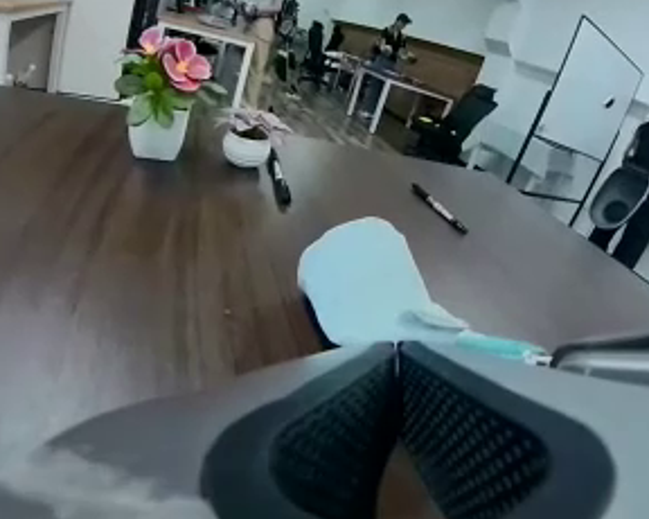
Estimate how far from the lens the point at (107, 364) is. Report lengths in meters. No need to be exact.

0.19 m.

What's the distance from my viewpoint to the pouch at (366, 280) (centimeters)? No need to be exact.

26 cm.

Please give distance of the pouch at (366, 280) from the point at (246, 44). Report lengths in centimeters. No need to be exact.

263 cm.

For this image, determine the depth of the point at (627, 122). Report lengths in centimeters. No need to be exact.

197 cm.

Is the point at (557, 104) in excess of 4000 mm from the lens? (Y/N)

N.

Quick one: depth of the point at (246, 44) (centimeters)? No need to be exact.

223 cm.

